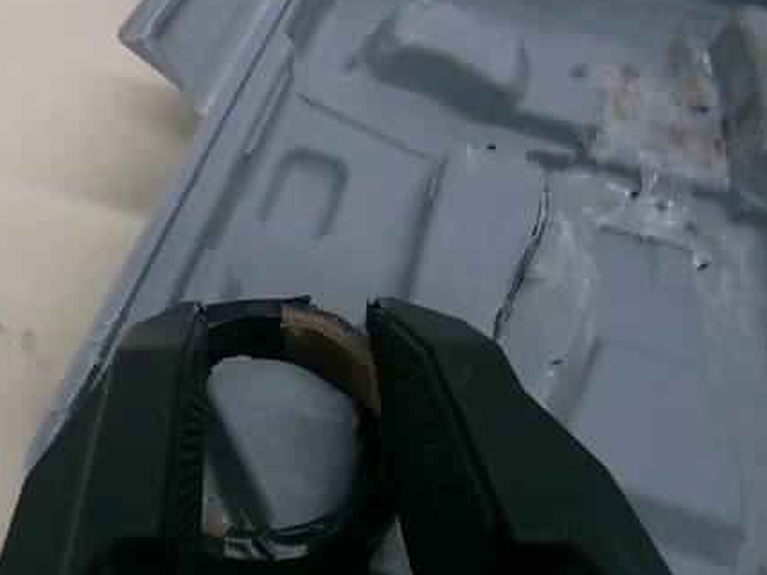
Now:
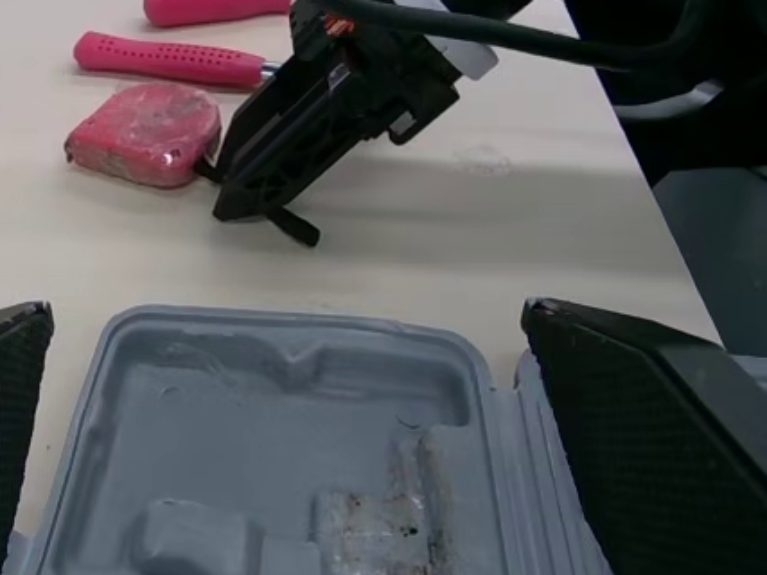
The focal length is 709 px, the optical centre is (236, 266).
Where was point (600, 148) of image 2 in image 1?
out of view
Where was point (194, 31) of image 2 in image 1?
out of view
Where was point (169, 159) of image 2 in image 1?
out of view
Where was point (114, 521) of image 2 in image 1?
[343, 41]
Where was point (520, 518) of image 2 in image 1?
out of view
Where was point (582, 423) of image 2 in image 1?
on the gripper
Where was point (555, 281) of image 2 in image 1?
out of view
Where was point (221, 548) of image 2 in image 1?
[487, 54]
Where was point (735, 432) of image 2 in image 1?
on the gripper
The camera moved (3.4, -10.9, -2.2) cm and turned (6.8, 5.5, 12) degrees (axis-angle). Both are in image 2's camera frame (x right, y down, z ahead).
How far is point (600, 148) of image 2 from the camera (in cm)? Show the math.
Same point in image 1: out of view, so can't triangulate
Depth by eye ≈ 33.7 cm
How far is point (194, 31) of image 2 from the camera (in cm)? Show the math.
Same point in image 1: out of view, so can't triangulate
Depth by eye ≈ 41.7 cm
